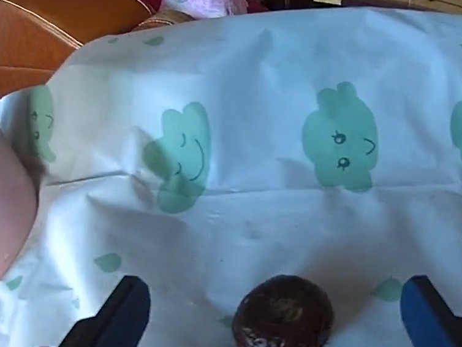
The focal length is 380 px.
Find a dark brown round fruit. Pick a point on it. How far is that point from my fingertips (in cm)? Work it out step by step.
Where the fingertips would meet: pixel (272, 279), depth ≈ 13.1 cm
Dark brown round fruit: pixel (283, 330), depth ≈ 12.7 cm
Forward = object depth − fingertip depth = 12.7 − 13.1 = -0.4 cm
Right of the fingertips ≈ 0.4 cm
Down from the fingertips ≈ 1.8 cm
Distance = √(forward² + right² + down²) = √((-0.4)² + 0.4² + 1.8²) = 1.9 cm
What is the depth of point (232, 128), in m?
0.215
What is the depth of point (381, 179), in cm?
21.0
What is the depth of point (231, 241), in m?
0.186
